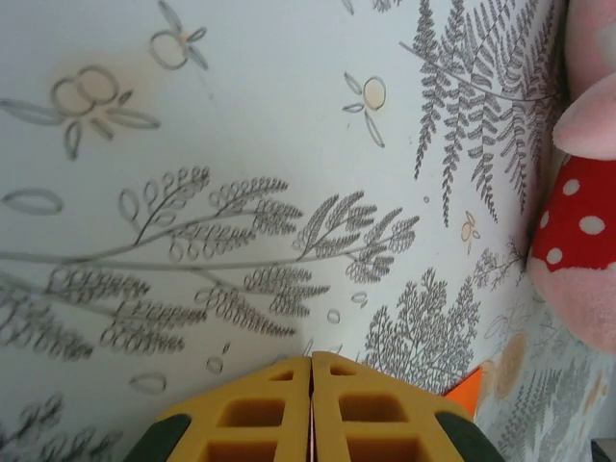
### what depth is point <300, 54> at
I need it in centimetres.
Estimated at 7.8 centimetres.

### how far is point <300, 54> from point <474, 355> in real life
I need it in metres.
Around 0.155 metres.

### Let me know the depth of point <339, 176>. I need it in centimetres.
Close to 9.2 centimetres.

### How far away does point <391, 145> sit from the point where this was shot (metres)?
About 0.103 metres.

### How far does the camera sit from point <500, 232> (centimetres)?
Looks like 16.6 centimetres.

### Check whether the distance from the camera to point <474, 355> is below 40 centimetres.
yes

